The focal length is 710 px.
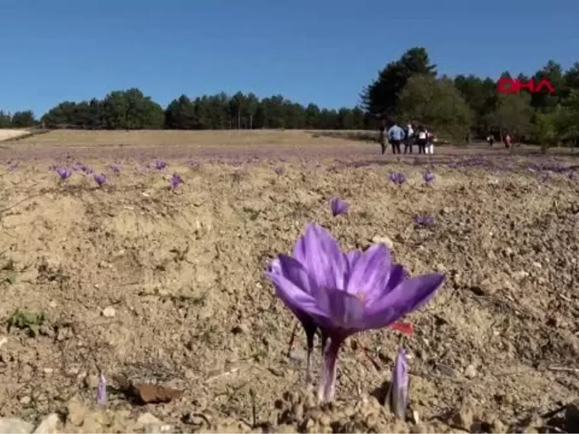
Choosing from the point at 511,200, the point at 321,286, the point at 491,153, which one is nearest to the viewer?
the point at 321,286

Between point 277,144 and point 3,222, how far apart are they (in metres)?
47.6

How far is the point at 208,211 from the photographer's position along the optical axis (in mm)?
4867

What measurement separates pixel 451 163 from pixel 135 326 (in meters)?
12.2

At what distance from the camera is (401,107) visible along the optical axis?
74.8 m

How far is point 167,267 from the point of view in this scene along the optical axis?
158 inches

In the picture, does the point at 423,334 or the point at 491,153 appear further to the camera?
the point at 491,153

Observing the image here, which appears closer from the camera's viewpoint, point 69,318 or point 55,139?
point 69,318

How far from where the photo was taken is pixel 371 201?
5620 millimetres

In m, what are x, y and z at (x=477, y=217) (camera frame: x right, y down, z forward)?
(1.36, 0.00, 5.18)

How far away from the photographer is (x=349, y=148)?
132 ft

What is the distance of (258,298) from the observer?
3.72 metres

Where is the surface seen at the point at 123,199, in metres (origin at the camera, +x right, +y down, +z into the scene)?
(-1.21, -0.13, 5.21)

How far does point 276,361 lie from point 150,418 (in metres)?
1.22

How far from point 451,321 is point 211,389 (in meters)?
1.35

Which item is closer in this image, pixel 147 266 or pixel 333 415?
pixel 333 415

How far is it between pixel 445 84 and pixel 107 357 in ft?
248

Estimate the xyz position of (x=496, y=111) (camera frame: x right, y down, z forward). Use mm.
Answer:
(22702, -11548, 78483)

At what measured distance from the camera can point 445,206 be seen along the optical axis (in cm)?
565

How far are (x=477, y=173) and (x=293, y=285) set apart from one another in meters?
7.78

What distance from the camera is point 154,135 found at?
70490 millimetres

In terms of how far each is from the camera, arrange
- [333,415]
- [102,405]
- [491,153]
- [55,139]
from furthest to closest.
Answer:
[55,139]
[491,153]
[102,405]
[333,415]

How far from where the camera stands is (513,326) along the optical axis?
3.61m
